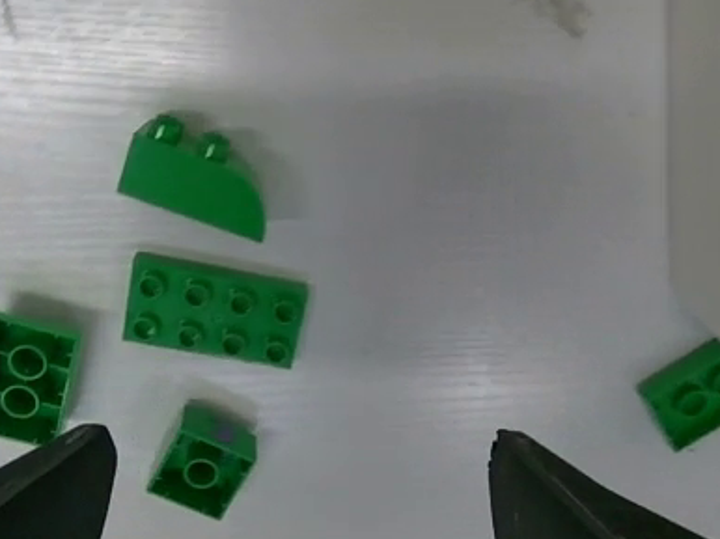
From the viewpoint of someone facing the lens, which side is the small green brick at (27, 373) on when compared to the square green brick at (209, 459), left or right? Right.
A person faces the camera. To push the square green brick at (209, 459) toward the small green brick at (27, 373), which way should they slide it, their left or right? Right.
